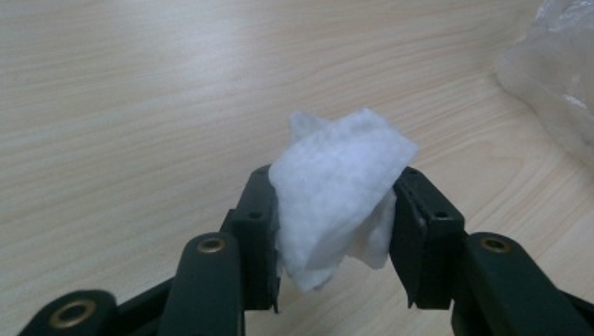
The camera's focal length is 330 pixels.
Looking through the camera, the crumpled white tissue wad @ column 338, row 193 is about 0.082 m away.
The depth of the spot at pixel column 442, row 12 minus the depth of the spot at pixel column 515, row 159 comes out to 0.114 m.
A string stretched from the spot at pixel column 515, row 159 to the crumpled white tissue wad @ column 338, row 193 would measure 0.199 m.
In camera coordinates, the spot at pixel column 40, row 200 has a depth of 0.151 m.
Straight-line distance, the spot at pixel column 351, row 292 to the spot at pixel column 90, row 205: 0.127 m.
